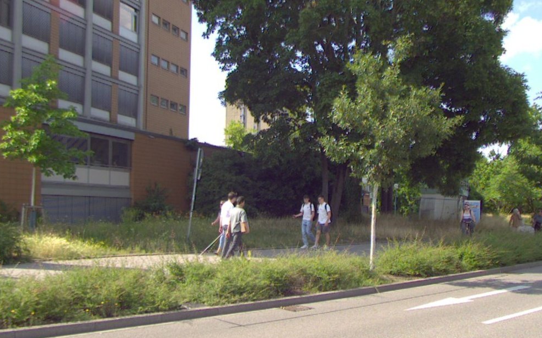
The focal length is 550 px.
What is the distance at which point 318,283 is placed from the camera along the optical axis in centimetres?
1060

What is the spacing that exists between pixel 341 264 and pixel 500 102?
16620 millimetres

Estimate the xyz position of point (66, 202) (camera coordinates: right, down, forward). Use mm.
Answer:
(-9044, 1463, 24038)

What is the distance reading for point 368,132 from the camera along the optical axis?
12331 mm

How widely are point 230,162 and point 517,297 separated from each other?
23013 mm

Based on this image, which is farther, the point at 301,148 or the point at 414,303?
the point at 301,148

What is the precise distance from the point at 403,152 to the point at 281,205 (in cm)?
2361

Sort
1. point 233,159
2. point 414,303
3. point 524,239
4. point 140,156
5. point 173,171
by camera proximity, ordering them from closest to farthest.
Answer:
point 414,303 → point 524,239 → point 140,156 → point 173,171 → point 233,159

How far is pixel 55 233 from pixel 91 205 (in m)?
9.77

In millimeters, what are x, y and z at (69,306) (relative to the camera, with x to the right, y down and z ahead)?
(-2858, 1880, 7578)

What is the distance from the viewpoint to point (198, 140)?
35.6 m

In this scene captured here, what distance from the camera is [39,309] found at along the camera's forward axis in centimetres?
708

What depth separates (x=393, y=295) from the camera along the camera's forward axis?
10.4 metres

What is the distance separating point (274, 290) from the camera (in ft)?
31.7

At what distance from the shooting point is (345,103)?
39.7ft

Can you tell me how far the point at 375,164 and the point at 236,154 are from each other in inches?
825

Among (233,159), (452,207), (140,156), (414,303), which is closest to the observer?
(414,303)

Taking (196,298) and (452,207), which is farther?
(452,207)

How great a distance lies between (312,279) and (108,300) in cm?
441

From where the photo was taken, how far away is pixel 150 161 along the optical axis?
29.2 meters

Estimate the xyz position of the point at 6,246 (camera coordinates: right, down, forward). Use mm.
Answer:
(-5851, 1666, 11913)

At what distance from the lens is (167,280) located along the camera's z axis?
9.48m

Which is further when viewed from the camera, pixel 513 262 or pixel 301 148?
pixel 301 148
